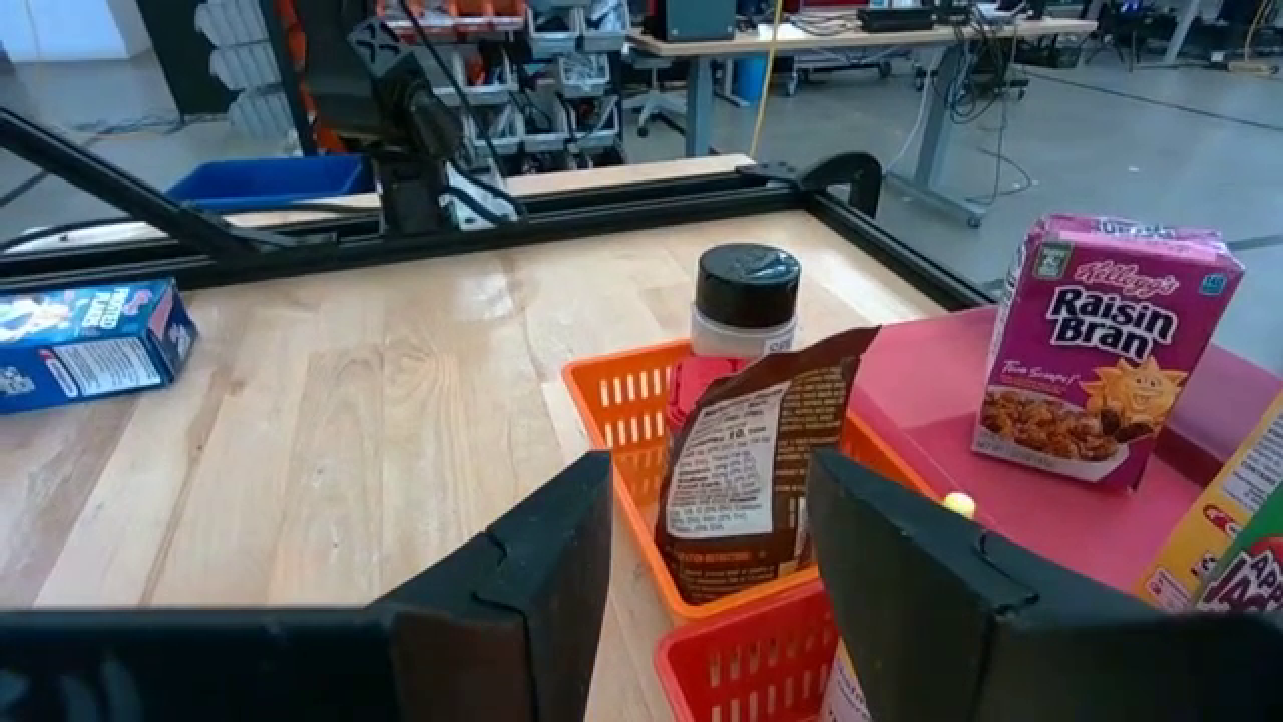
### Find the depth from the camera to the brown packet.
around 228 mm

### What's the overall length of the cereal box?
around 124 mm

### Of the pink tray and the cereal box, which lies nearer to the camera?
the cereal box

